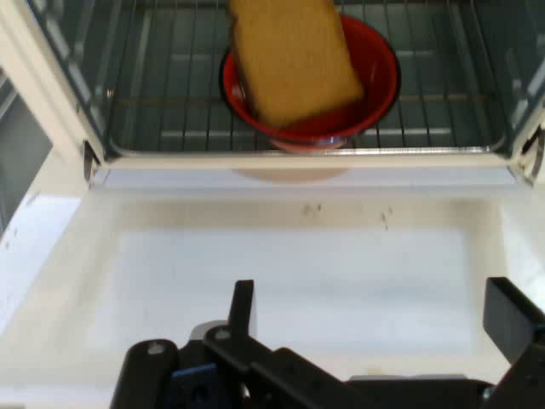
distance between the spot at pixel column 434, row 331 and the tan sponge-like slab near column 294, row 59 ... 267 mm
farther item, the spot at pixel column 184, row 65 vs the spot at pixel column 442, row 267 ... The spot at pixel column 184, row 65
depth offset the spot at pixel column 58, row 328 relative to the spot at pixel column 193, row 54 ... -155 mm
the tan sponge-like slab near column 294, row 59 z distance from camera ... 454 mm
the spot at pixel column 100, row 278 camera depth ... 478 mm
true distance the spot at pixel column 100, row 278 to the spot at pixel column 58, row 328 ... 55 mm
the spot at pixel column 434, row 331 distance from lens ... 450 mm
